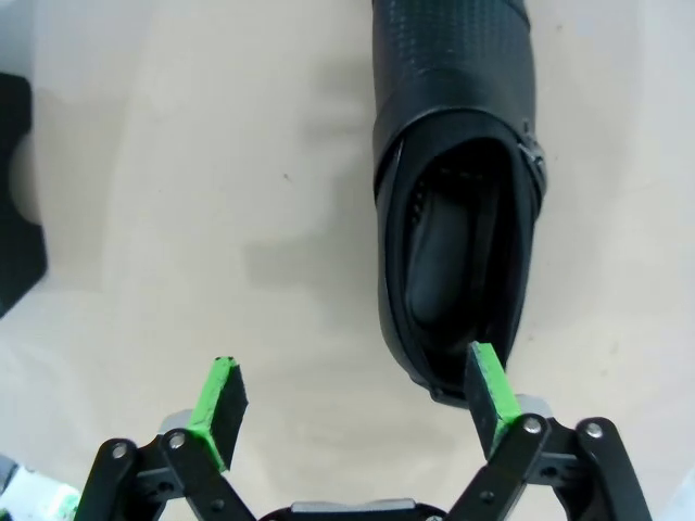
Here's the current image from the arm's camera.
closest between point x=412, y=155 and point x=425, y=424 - Point x=412, y=155
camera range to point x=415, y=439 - 28.5 cm
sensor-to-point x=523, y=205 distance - 14.3 cm
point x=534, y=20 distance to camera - 18.5 cm
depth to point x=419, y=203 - 15.5 cm
